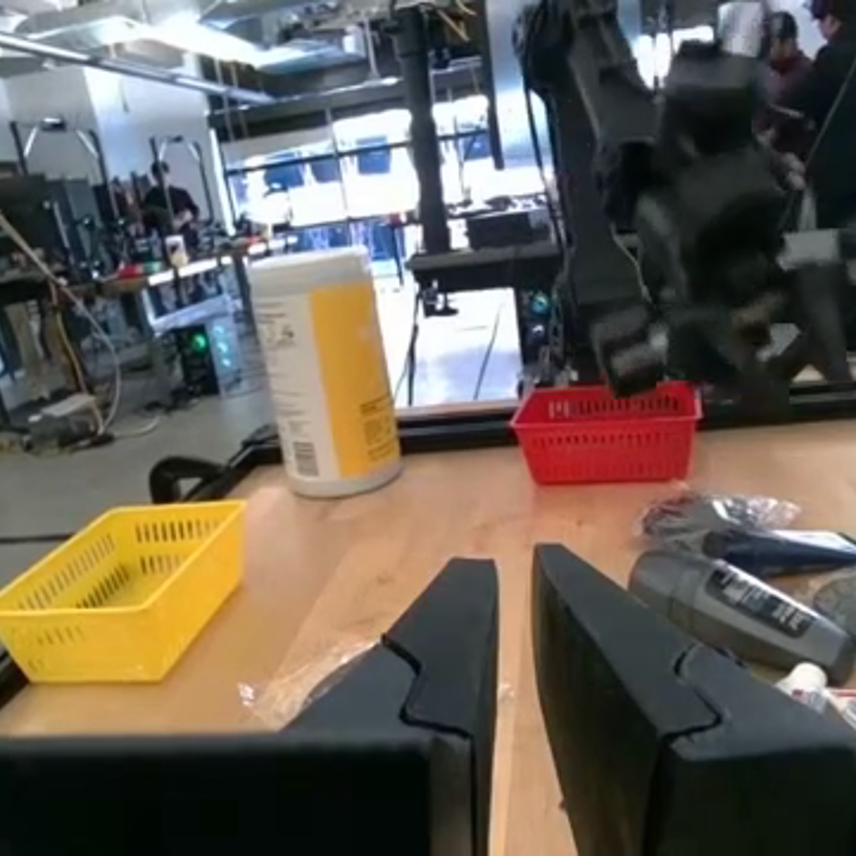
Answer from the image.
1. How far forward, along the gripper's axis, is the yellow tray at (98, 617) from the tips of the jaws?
roughly 27.3cm
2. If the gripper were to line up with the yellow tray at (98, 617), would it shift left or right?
left
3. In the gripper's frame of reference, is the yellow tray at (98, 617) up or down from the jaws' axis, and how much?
down: 18.6cm
